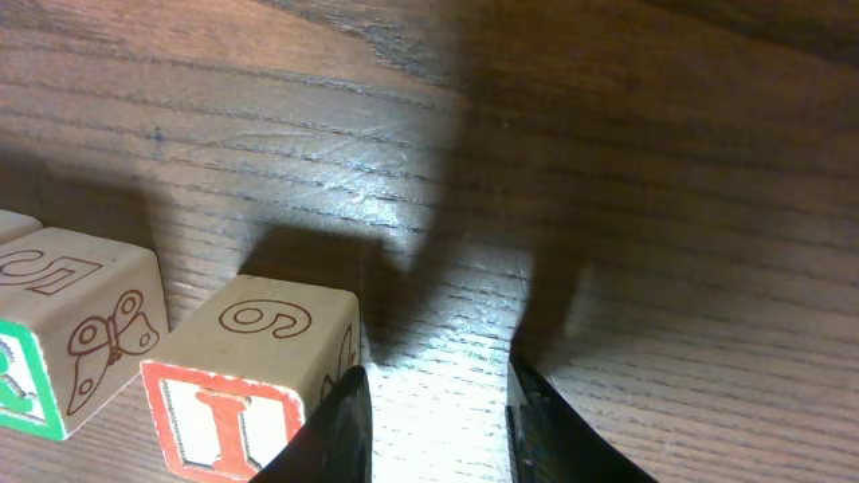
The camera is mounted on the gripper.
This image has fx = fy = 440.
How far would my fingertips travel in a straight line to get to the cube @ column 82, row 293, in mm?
Something like 72 millimetres.
